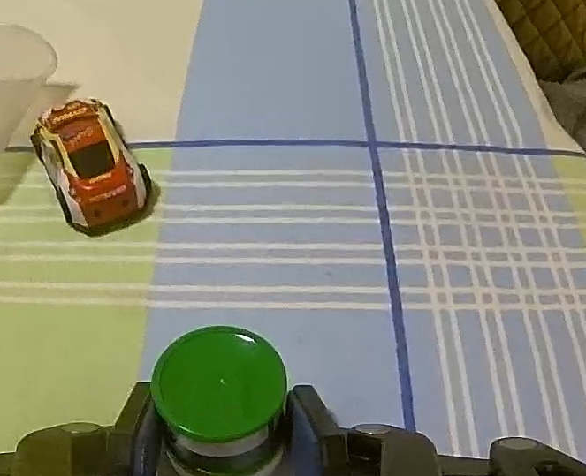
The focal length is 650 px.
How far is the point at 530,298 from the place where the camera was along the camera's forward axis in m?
0.207

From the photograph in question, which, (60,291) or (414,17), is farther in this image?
(414,17)

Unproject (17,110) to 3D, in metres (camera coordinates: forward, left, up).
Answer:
(0.240, 0.107, 0.050)

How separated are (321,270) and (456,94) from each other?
11.5cm

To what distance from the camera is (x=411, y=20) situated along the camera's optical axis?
1.037ft

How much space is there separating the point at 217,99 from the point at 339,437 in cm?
19.2

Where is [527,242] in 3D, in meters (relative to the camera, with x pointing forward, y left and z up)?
(0.222, -0.082, -0.001)

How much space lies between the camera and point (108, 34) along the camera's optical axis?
0.994 feet

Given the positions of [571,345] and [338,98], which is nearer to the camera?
[571,345]

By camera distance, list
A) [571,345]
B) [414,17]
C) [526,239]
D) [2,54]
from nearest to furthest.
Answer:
1. [571,345]
2. [526,239]
3. [2,54]
4. [414,17]

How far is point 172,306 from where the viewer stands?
0.201 metres

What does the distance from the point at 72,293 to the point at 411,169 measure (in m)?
0.129

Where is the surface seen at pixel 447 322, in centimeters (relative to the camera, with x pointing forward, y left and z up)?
(20.0, -4.8, -2.6)

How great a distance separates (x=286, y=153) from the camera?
0.249 m

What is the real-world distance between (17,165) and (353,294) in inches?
5.51

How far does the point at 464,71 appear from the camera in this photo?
11.34 inches

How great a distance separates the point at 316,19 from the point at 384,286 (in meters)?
0.162

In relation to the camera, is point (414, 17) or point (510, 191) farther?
point (414, 17)

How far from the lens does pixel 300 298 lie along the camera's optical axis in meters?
0.205

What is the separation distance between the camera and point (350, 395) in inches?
7.18

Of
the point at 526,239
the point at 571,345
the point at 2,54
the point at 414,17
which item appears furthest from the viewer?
the point at 414,17

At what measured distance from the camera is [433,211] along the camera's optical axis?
231 mm
